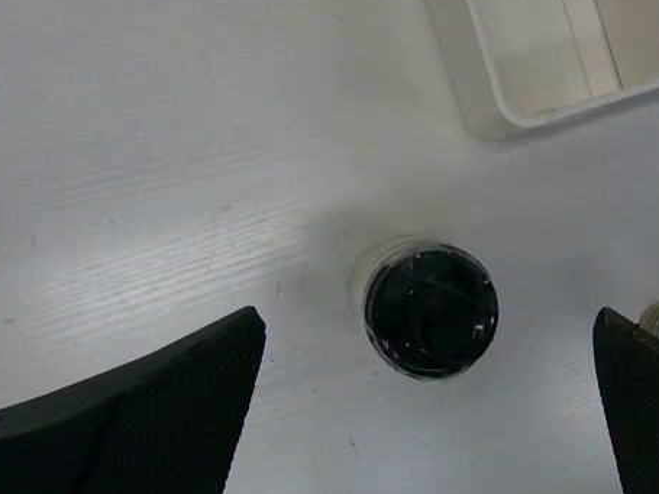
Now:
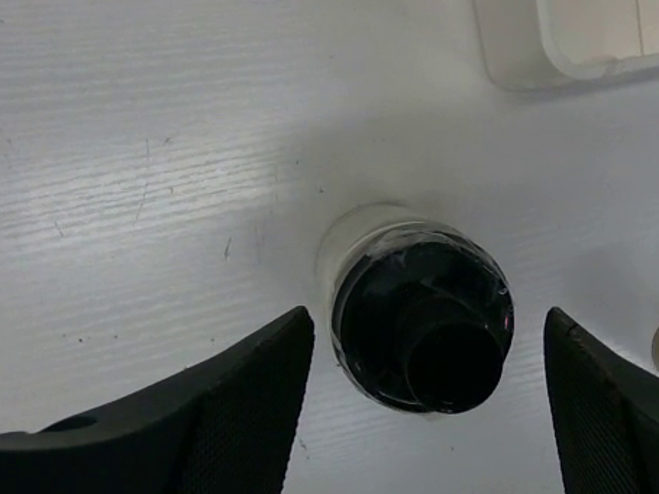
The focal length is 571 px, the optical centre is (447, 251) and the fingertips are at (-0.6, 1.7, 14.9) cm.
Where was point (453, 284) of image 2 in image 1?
[448, 278]
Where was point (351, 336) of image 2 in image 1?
[379, 323]
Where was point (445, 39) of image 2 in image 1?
[431, 109]
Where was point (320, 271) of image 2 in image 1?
[352, 298]
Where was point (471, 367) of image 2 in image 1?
[465, 329]
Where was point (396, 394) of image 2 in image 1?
[419, 363]
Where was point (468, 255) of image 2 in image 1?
[458, 258]
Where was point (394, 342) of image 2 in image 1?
[410, 321]
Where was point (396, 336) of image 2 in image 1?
[411, 317]
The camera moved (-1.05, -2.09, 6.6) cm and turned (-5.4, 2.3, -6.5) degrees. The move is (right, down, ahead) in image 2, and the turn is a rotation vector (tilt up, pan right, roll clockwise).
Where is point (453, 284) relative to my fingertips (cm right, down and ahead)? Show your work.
Match in image 1: (448, 278)
Lens distortion: small
Without the rotation = (448, 278) rotated by (5.4, -2.3, 6.5) degrees = (425, 223)
Disparity in y = 223 - 284 = -61 px
Pixels from centre = 223 - 251 = -28 px
Depth = (focal length * move down - pixels from centre * move ahead) / disparity = (571 * (-2.09) - (-28) * 6.6) / (-61) = (-1193.39 - (-184.8)) / (-61) = -1008.59 / (-61) = 16.5 cm
Right of the camera = (x - centre x) * depth / focal length = (453 - 447) * 16.5 / 571 = 0.2 cm
Down from the camera = (y - centre y) * depth / focal length = (284 - 251) * 16.5 / 571 = 1.0 cm
From the fingertips = (right, down, depth) - fingertips = (0.2, 1.0, 16.5) - (-0.6, 1.7, 14.9) = (0.8, -0.7, 1.6) cm
If I closed now, would that point be between the fingertips? no
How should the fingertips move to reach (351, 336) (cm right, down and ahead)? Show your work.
Match in image 1: (379, 323)
Lens distortion: small
Without the rotation = (379, 323) rotated by (5.4, -2.3, 6.5) degrees = (352, 260)
Disparity in y = 260 - 336 = -76 px
Pixels from centre = 260 - 251 = 9 px
Depth = (focal length * move down - pixels from centre * move ahead) / disparity = (571 * (-2.09) - 9 * 6.6) / (-76) = (-1193.39 - 59.4) / (-76) = -1252.79 / (-76) = 16.5 cm
Right of the camera = (x - centre x) * depth / focal length = (351 - 447) * 16.5 / 571 = -2.8 cm
Down from the camera = (y - centre y) * depth / focal length = (336 - 251) * 16.5 / 571 = 2.5 cm
From the fingertips = (right, down, depth) - fingertips = (-2.8, 2.5, 16.5) - (-0.6, 1.7, 14.9) = (-2.2, 0.8, 1.6) cm
If I closed now, would that point be between the fingertips? maybe
